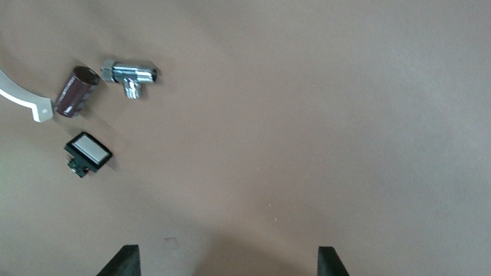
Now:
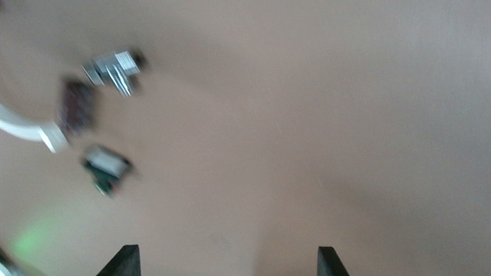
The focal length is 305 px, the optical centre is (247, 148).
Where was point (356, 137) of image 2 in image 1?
[317, 192]
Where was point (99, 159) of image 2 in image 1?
[81, 143]
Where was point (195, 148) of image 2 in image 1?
[178, 160]
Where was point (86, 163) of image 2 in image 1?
[67, 141]
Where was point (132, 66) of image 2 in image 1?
[148, 75]
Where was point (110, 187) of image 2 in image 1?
[84, 171]
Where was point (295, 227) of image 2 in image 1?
[243, 247]
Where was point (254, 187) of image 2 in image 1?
[220, 206]
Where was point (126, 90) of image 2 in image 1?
[132, 92]
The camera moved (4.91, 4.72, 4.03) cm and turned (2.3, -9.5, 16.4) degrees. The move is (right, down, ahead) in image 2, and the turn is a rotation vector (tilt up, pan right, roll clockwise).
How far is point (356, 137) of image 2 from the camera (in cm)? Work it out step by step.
In image 1: (317, 192)
Lens distortion: small
Corrected for the turn = (317, 192) rotated by (-2.3, 9.5, -16.4) degrees = (385, 177)
Parallax in y = 177 - 137 = 40 px
Pixels from centre = 177 - 148 = 29 px
Depth = (focal length * move down - pixels from centre * move ahead) / parallax = (305 * 4.72 - 29 * 4.03) / 40 = (1439.6 - 116.87) / 40 = 1322.73 / 40 = 33.1 cm
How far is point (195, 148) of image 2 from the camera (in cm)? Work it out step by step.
In image 1: (178, 160)
Lens distortion: small
Corrected for the turn = (178, 160) rotated by (-2.3, 9.5, -16.4) degrees = (237, 183)
Parallax in x = 237 - 195 = 42 px
Pixels from centre = 237 - 247 = -10 px
Depth = (focal length * move right - pixels from centre * move ahead) / parallax = (305 * 4.91 - (-10) * 4.03) / 42 = (1497.55 - (-40.3)) / 42 = 1537.85 / 42 = 36.6 cm
